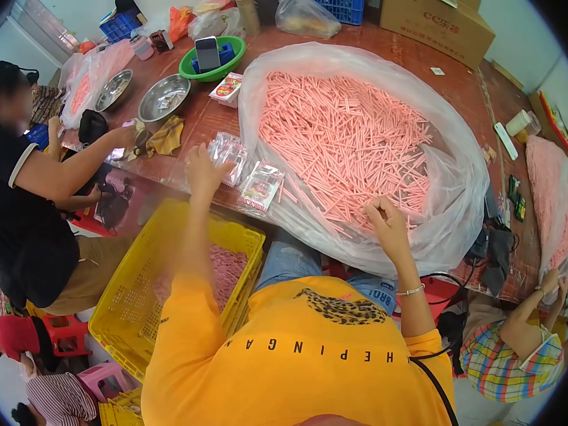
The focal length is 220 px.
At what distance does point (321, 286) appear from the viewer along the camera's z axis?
1.488ft

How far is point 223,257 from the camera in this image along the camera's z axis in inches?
31.84

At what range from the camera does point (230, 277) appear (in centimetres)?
77.8

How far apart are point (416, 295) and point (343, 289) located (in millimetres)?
159

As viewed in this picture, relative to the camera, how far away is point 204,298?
13.36 inches

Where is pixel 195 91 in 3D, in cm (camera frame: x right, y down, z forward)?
(-29.1, -41.3, 60.8)

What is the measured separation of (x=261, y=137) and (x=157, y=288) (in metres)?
0.716

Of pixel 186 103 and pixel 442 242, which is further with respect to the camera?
pixel 186 103

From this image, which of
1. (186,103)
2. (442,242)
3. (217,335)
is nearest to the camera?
(217,335)

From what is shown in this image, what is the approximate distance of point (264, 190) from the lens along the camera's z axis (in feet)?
1.625

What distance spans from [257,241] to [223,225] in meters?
0.125

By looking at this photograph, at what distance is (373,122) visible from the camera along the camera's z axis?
48.6cm

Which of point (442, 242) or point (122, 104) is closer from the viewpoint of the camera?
point (442, 242)

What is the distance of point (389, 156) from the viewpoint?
48.2 cm

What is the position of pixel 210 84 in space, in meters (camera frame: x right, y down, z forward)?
(-0.253, -0.455, 0.641)

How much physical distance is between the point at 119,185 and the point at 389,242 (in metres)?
1.061

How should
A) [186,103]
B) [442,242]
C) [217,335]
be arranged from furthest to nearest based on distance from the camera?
[186,103] > [442,242] > [217,335]

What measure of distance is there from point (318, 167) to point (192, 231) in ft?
1.005

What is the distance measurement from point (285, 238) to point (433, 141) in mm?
529

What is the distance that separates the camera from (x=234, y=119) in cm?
55.7

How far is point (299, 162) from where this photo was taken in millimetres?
496

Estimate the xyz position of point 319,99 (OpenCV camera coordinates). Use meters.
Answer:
(0.088, -0.271, 0.468)
